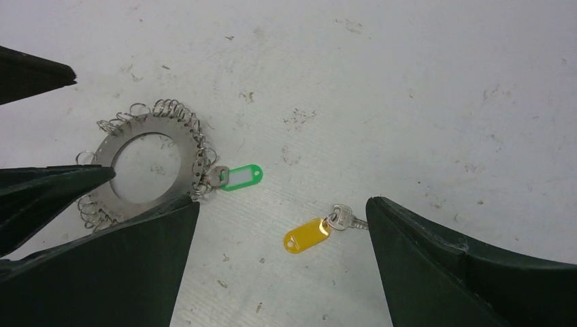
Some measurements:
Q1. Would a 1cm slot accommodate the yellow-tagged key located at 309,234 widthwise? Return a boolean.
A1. False

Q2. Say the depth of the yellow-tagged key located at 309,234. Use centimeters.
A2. 29.2cm.

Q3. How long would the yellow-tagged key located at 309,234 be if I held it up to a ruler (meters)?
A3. It comes to about 0.048m.

